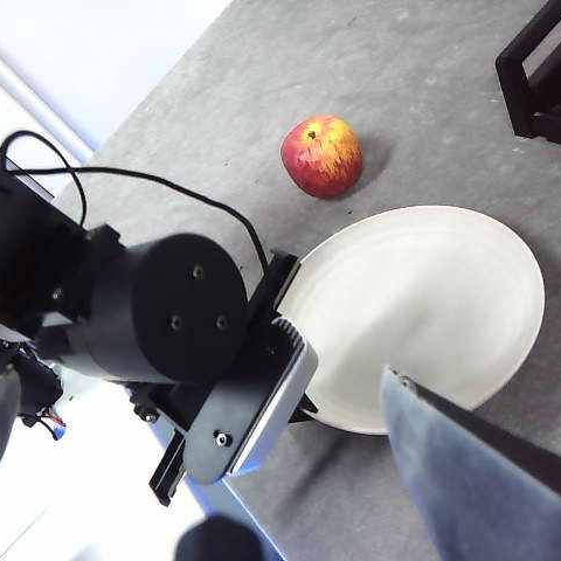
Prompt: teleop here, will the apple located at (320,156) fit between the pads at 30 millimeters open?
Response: no

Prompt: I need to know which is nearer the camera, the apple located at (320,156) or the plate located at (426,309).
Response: That would be the plate.

